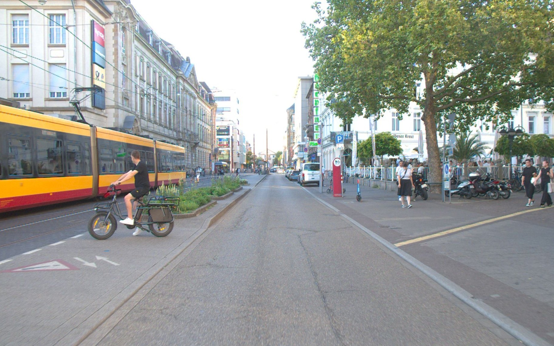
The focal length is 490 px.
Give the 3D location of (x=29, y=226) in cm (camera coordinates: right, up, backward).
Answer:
(-703, -144, -1398)

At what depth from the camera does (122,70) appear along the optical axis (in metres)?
52.7

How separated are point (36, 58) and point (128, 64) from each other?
11935 millimetres

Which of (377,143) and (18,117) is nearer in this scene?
(18,117)

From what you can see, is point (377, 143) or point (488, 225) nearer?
point (488, 225)

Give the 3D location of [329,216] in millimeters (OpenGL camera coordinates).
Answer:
(1741, -1390, -16134)

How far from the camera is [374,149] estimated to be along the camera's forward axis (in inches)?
1402

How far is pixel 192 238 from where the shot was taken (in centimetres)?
1106

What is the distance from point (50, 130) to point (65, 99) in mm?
31851

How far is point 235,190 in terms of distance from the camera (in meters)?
30.1

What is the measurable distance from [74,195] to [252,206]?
7097mm

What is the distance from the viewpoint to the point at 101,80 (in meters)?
49.4

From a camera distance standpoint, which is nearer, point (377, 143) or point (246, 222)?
point (246, 222)

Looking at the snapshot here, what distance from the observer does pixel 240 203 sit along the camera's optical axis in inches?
896

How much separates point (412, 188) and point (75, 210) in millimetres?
14027

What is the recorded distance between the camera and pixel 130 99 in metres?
56.1

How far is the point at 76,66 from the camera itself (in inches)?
1805

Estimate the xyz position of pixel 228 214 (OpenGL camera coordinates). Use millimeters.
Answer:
(-1703, -1377, -17058)

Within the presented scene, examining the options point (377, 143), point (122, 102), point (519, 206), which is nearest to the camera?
point (519, 206)

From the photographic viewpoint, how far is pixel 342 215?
16903 millimetres

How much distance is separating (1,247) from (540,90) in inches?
1177

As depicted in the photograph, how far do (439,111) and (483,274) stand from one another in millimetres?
25353

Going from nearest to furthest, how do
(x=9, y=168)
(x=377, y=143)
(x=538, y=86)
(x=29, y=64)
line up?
(x=9, y=168), (x=538, y=86), (x=377, y=143), (x=29, y=64)
